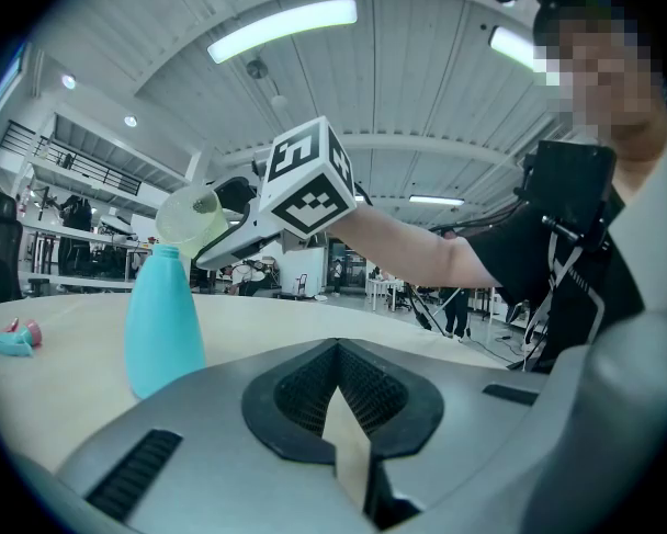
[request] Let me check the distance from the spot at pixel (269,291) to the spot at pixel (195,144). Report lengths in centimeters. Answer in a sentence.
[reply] Measured in 3D, the distance from the spot at pixel (269,291) to the spot at pixel (195,144) is 392.8 cm.
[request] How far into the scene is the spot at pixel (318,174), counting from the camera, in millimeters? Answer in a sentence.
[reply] The spot at pixel (318,174) has a depth from the camera of 96 mm.
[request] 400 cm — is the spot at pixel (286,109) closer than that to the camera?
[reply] yes
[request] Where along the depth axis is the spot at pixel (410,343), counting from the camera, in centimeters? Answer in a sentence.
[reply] The distance from the camera to the spot at pixel (410,343) is 29.8 cm.
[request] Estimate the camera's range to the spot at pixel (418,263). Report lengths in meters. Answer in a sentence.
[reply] The z-distance from the camera to the spot at pixel (418,263) is 0.217 m.
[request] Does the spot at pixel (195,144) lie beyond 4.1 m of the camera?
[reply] no
